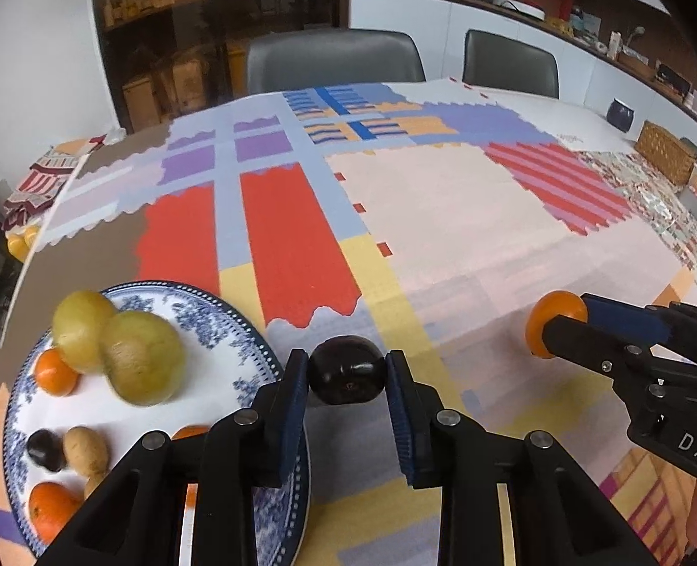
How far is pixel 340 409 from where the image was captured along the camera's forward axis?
0.149 m

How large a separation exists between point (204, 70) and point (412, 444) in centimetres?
126.6

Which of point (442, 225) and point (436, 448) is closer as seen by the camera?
point (436, 448)

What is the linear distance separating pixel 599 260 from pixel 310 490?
29.4 centimetres

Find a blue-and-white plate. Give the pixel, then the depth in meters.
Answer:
[228, 321], 0.164 meters

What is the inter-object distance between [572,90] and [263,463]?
6.727ft

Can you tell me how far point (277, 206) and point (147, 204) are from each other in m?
0.141

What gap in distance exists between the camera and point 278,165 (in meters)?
0.292

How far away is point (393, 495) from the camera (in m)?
0.121

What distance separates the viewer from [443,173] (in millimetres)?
290

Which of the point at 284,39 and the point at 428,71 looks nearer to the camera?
the point at 284,39

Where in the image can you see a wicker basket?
(667, 157)

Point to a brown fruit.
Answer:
(86, 449)

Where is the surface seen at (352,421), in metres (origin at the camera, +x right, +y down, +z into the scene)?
(0.002, 0.068, 0.145)

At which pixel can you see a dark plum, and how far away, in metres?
(346, 375), 0.110 metres

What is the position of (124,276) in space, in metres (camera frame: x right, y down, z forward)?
(-0.174, -0.004, 0.199)

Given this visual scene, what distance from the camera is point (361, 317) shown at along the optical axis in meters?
0.184

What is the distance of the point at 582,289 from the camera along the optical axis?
201mm

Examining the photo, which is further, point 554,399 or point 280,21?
point 280,21

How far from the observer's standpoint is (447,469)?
0.216ft

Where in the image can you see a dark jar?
(621, 114)

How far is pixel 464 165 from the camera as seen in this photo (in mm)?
306

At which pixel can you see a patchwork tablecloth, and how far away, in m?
(452, 219), 0.244 m
